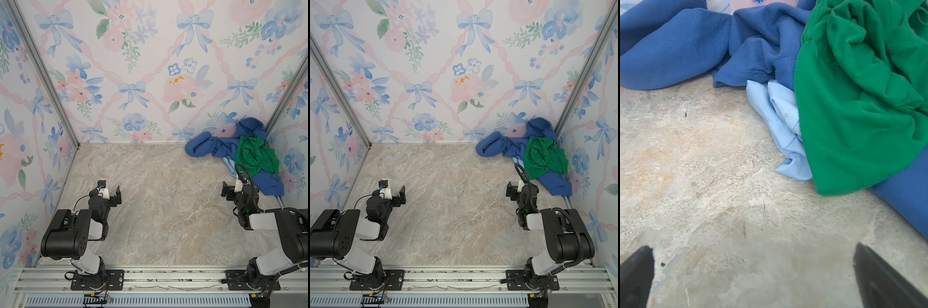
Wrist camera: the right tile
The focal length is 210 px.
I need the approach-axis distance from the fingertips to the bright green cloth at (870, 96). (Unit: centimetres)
13.6 cm
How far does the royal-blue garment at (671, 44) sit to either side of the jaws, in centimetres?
11.4 cm to the left
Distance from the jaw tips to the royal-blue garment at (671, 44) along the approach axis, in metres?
0.243 m
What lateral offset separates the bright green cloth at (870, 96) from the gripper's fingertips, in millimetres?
110 mm to the right
